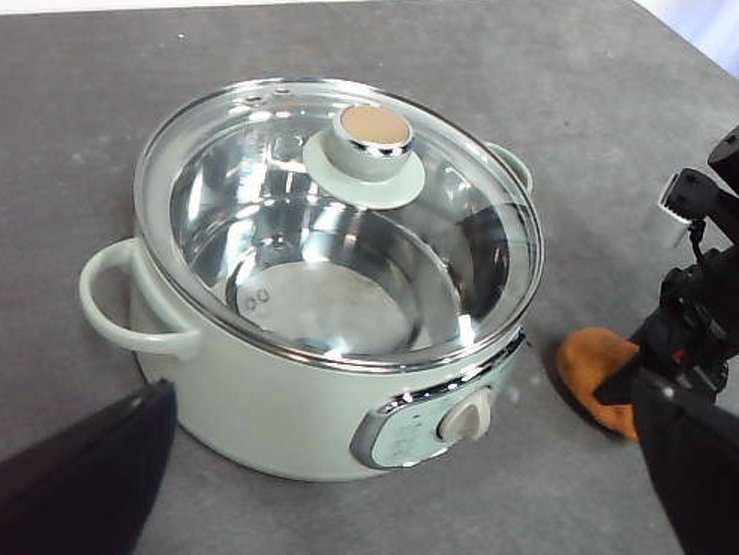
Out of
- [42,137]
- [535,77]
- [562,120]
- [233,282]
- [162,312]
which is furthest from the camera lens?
[535,77]

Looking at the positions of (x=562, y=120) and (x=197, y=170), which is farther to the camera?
(x=562, y=120)

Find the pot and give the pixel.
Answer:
(261,402)

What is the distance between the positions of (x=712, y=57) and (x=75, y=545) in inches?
62.44

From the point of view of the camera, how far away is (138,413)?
0.381 feet

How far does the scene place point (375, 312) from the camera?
504mm

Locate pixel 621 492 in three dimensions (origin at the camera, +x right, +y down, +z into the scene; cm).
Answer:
(17.6, 15.0, 47.2)

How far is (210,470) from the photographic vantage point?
42.5 cm

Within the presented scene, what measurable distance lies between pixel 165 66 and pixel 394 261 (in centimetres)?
33.5

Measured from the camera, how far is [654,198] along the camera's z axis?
0.711 metres

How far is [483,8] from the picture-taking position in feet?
3.046

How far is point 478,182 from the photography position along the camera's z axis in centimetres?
46.3

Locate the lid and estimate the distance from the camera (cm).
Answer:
(261, 221), 48.8 cm

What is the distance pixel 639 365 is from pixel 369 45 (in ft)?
1.643

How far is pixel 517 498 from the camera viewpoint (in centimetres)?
45.4

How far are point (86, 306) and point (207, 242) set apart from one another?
0.119 metres

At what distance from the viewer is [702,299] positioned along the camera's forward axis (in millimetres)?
419

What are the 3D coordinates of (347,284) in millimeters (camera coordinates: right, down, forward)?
(-17, 5, 517)

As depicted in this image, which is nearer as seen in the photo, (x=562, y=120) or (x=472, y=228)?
(x=472, y=228)
